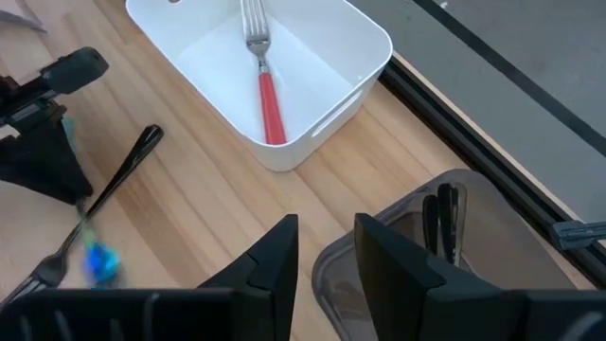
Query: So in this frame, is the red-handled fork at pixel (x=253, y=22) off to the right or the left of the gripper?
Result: Left.
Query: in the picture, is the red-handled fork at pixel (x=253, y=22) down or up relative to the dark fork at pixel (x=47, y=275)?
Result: Up.
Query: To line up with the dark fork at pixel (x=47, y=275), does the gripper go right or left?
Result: Left.
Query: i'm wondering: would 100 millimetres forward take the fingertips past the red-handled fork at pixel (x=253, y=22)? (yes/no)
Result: No.
